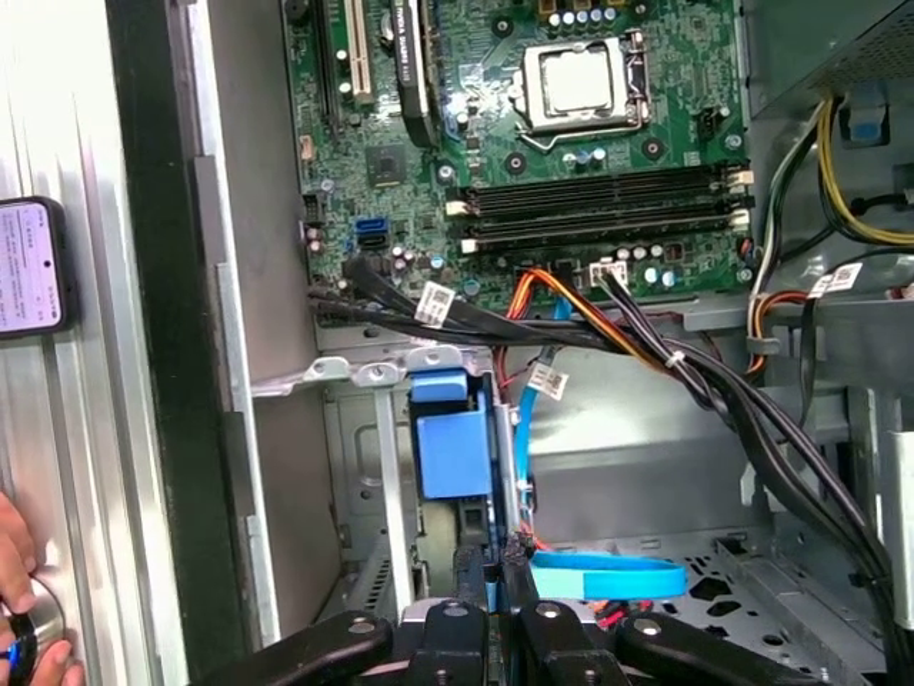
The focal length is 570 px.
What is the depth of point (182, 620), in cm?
16.6
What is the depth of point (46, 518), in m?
0.352
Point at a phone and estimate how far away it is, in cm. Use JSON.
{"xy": [36, 289], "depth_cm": 32.9}
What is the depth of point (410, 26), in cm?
24.1
